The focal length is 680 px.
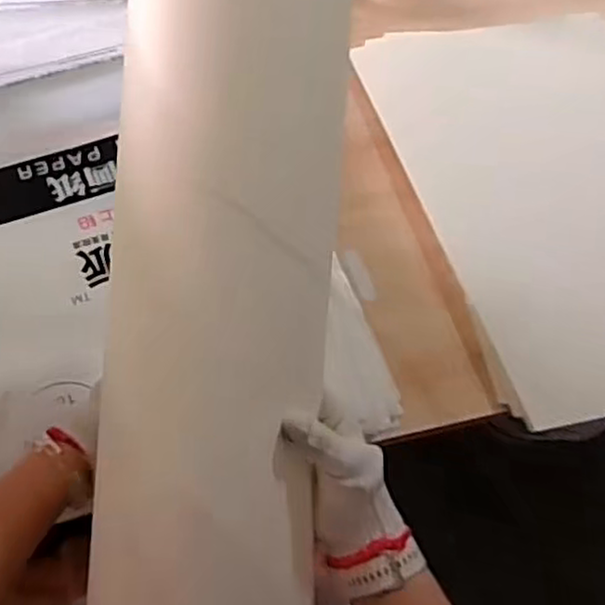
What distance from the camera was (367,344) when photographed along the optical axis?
2.307ft

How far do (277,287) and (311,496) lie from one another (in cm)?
15.4

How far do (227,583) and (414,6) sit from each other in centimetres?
84.9

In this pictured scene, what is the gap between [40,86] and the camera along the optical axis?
0.71 metres

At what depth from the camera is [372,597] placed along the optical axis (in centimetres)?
50.4

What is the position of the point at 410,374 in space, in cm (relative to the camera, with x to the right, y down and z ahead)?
(10.7, 7.3, 79.4)

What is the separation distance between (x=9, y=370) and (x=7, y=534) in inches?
8.04

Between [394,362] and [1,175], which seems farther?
[394,362]

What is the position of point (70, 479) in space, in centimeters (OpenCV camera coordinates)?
(-15.6, 11.7, 45.0)

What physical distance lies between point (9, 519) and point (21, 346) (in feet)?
0.70

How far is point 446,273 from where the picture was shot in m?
0.78

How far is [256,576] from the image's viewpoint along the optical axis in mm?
463

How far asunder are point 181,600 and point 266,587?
58 mm

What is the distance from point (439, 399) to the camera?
2.558ft

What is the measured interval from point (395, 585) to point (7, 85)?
0.61m

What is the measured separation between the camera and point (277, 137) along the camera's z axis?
445 millimetres

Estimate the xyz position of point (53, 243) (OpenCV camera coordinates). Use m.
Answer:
(-0.248, -0.058, 0.642)

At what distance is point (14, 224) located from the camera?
648 mm

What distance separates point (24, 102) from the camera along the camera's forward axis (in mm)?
703
